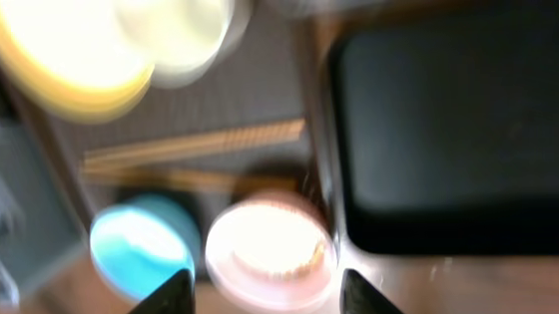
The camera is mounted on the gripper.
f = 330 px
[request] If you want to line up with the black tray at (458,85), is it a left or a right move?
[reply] right
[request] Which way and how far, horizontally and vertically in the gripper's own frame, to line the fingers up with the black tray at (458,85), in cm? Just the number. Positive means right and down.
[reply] [14.2, -3.5]
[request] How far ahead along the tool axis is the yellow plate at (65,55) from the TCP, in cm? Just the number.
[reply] 24.6
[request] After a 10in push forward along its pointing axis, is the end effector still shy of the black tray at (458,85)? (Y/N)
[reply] N
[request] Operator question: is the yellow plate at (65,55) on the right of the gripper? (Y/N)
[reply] N
